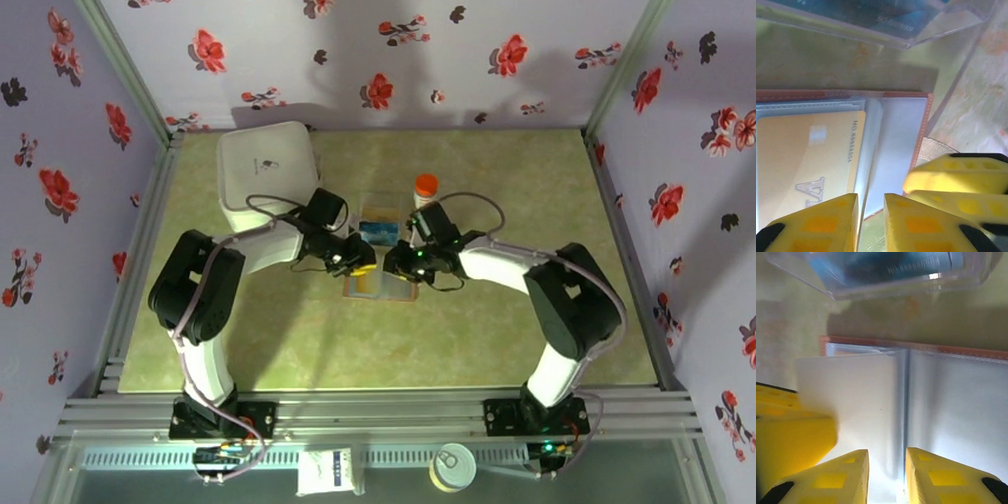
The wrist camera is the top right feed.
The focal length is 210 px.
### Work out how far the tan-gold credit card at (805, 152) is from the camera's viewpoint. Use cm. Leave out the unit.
9.3

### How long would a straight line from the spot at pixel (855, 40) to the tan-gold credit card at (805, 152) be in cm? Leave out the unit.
6.2

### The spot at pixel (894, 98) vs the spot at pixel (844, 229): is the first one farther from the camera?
Yes

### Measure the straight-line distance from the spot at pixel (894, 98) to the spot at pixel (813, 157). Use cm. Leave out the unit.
6.3

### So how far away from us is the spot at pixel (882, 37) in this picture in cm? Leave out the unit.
11.8

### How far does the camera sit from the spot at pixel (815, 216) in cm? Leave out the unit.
6.8

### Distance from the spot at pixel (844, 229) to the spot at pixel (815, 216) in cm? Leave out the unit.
1.3

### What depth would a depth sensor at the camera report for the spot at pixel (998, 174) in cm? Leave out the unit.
12.3

